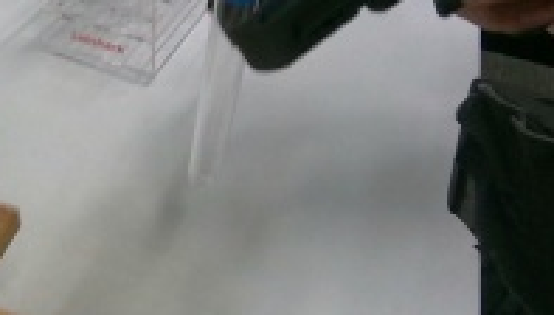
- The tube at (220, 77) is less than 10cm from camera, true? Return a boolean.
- false
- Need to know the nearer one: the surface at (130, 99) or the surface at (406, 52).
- the surface at (130, 99)
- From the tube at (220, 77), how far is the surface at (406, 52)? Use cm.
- 25.3cm
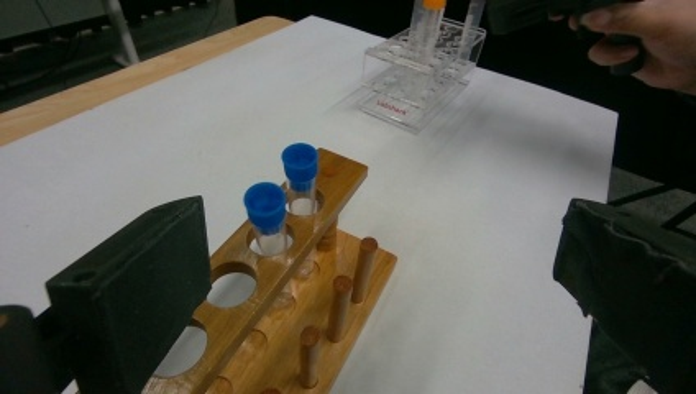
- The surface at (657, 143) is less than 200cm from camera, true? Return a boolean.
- true
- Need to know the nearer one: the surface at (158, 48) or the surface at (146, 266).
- the surface at (146, 266)
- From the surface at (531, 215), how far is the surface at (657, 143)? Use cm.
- 114.1cm
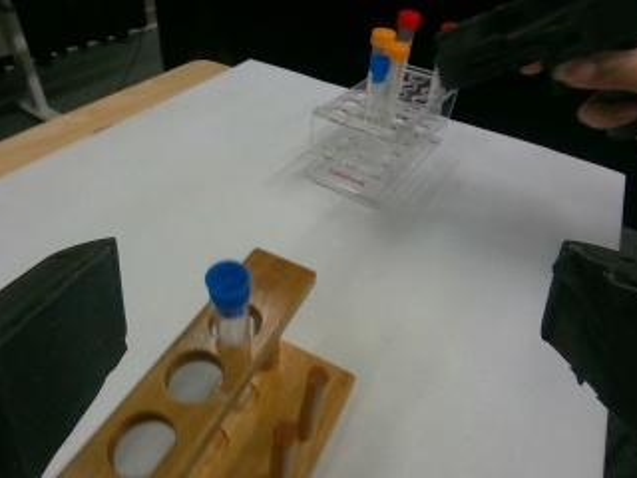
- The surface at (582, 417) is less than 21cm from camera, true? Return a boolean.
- false
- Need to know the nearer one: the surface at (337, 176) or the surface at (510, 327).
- the surface at (510, 327)
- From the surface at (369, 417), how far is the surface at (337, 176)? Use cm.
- 22.7cm
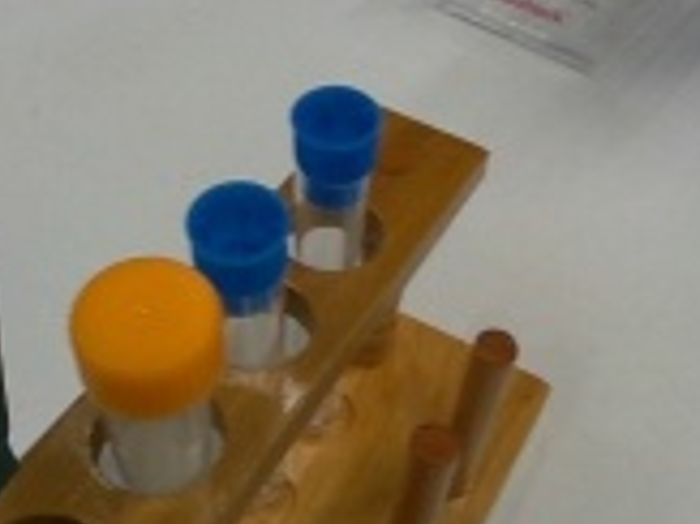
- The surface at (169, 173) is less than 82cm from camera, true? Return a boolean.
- true
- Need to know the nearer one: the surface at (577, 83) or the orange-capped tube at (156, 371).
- the orange-capped tube at (156, 371)
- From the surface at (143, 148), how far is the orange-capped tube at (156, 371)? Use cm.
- 23.2cm
